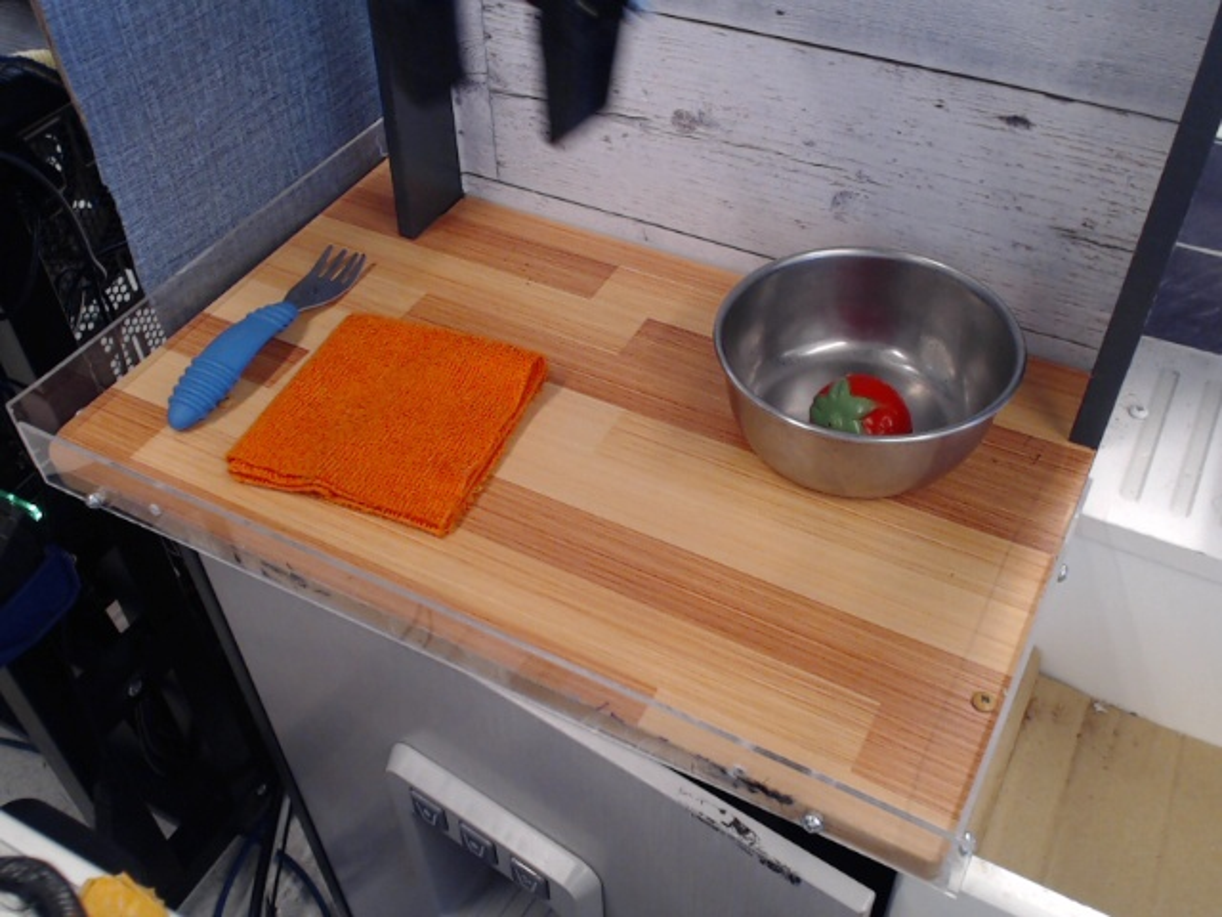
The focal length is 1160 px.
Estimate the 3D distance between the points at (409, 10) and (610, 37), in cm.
6.3
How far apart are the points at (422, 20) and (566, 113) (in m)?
0.062
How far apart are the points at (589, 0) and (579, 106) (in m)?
0.030
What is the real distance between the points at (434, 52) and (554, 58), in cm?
6.1
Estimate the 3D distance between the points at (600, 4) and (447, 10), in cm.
7.1
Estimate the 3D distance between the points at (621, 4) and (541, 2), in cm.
2.2
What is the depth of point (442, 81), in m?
0.372
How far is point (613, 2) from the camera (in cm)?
31.1
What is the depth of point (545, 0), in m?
0.312
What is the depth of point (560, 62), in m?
0.321
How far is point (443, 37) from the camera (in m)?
0.366
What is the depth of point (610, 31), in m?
0.324
